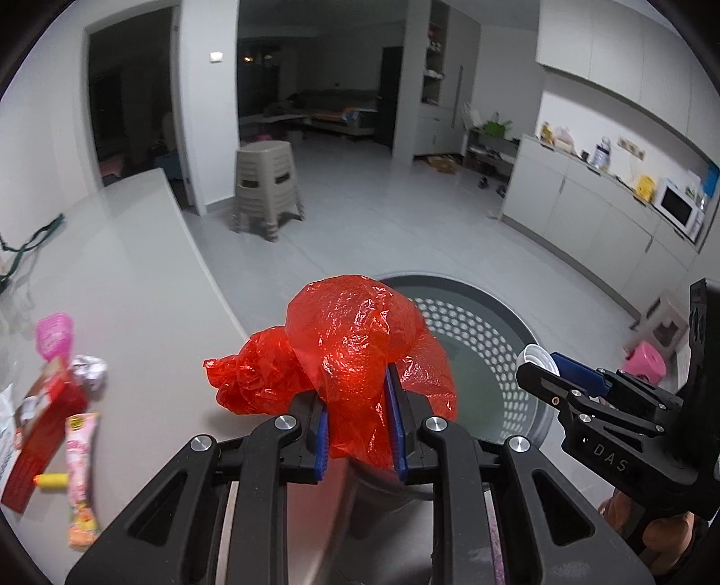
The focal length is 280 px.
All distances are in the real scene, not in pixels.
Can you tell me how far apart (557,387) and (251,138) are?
4.968 metres

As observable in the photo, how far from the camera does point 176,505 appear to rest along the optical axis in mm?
44

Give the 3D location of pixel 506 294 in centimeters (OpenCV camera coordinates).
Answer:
(86.0, -4.1, 146.6)

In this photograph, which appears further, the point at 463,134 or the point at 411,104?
the point at 463,134

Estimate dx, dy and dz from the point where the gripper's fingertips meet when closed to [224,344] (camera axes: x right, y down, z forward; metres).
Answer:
(-0.120, 0.004, 0.091)

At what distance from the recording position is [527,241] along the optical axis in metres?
1.980

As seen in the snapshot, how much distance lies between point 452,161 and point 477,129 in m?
0.671

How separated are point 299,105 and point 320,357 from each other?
23.105ft

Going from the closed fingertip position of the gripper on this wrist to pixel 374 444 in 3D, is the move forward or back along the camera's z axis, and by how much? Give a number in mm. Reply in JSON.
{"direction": "back", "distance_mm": 35}

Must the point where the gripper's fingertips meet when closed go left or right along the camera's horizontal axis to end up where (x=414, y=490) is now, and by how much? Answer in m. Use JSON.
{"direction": "right", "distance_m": 0.039}

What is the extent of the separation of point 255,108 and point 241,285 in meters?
6.319

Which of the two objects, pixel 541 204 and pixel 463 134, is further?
pixel 463 134

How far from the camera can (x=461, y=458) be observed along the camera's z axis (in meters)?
0.061

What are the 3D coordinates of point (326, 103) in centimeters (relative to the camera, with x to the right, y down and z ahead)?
(-69.5, -405.5, 456.4)

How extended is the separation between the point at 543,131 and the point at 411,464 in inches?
99.04

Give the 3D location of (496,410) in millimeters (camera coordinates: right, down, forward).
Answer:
(178, 143, 311)

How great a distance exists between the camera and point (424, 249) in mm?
1734

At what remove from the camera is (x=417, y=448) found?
0.070 meters

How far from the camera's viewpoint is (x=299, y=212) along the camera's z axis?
6.161 ft

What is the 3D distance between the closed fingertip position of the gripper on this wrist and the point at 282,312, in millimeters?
1188

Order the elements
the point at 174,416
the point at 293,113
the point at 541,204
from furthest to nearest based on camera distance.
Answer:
1. the point at 293,113
2. the point at 541,204
3. the point at 174,416

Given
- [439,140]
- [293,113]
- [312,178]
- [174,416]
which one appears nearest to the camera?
[174,416]

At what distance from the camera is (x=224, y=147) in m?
1.751

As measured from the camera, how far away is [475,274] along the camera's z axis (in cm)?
158.2

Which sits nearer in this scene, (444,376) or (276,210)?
(444,376)

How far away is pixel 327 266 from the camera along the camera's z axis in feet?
5.018

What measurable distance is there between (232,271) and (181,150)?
4.324ft
